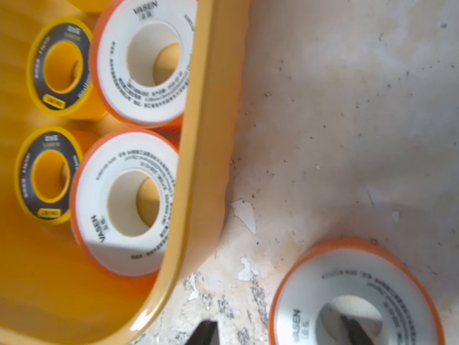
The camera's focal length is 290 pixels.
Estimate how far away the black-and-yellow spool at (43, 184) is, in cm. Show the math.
Real span ≈ 5.3 cm
Endpoints: (33, 216), (63, 128)
Span in the image = √((63 - 33)² + (216 - 128)²) = 93 px
Distance from the camera = focal length × real span / span in the image = 290 × 5.3 / 93 = 16.5 cm
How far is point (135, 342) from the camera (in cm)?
17.5
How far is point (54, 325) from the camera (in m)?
0.12
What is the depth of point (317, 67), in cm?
15.4
